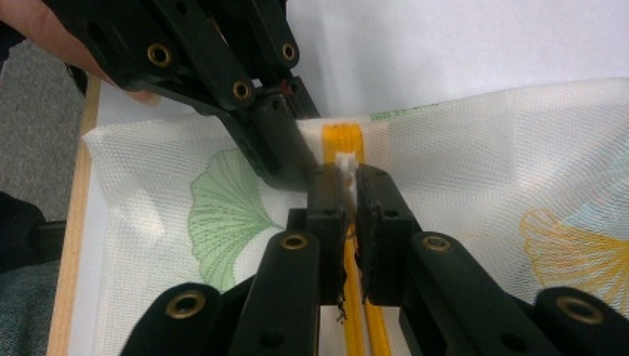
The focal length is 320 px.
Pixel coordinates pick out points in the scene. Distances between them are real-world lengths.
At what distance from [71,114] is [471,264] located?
3.672 feet

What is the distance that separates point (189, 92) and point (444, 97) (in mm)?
114

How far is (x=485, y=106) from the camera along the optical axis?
0.461 ft

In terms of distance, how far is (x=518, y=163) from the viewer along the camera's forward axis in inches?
5.38

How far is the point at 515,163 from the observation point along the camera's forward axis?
5.38 inches

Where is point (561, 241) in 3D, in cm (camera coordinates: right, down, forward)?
(10.0, 2.6, 12.9)

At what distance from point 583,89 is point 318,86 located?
11.9cm

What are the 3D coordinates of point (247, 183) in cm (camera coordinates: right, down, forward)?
(-2.7, 0.2, 13.1)

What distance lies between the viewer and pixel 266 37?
106 mm

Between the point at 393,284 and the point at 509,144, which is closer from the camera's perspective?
the point at 393,284

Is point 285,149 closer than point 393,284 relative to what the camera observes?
No

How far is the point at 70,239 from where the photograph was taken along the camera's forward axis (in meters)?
0.128

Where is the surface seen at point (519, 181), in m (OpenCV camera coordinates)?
(0.087, 0.002, 0.136)

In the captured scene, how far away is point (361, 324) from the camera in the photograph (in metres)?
0.091

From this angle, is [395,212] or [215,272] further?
[215,272]

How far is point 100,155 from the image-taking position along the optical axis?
119 millimetres

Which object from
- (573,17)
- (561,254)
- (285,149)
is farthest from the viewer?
(573,17)

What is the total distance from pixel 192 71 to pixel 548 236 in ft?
0.475

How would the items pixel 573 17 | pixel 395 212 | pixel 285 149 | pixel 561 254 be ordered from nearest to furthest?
pixel 395 212
pixel 285 149
pixel 561 254
pixel 573 17

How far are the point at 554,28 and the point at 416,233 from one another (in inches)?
6.49

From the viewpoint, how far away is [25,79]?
0.942 meters

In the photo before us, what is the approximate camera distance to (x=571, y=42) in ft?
0.534

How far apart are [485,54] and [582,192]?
0.077 meters
